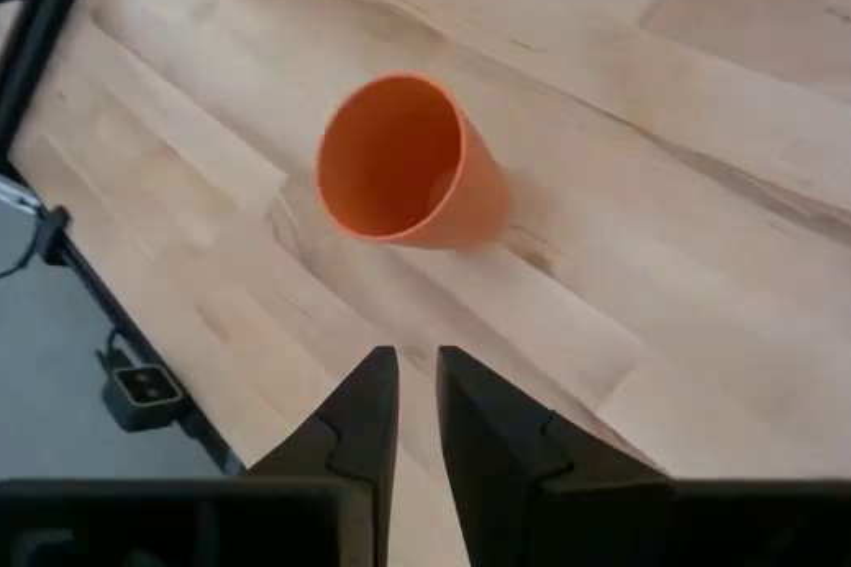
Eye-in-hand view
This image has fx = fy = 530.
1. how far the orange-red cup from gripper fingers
227 millimetres.
